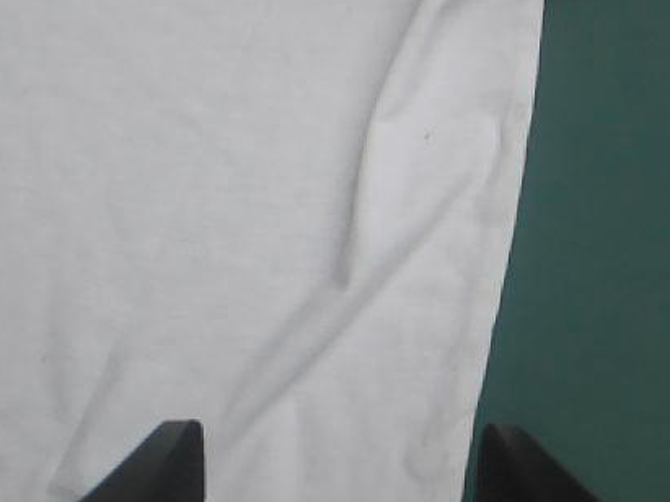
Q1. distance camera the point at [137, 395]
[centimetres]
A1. 32.1

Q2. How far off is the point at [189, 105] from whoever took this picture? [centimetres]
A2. 34.8

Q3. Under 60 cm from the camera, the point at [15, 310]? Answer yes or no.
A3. yes

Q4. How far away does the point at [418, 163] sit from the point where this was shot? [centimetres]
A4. 32.8

